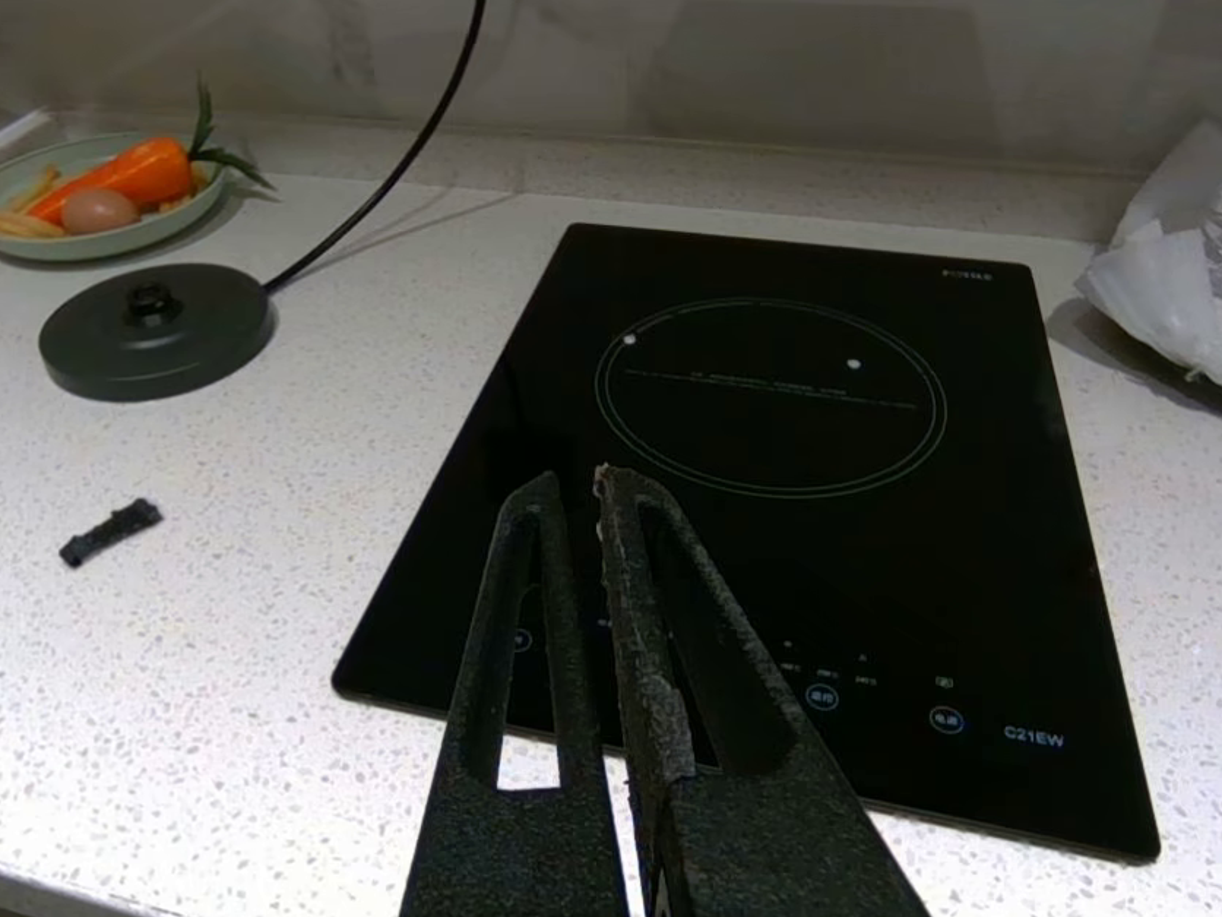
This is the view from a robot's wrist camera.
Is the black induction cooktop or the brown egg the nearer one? black induction cooktop
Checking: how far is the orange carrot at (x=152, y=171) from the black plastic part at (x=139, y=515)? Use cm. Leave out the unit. 35.1
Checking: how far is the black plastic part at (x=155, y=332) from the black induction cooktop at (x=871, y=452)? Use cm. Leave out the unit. 42.0
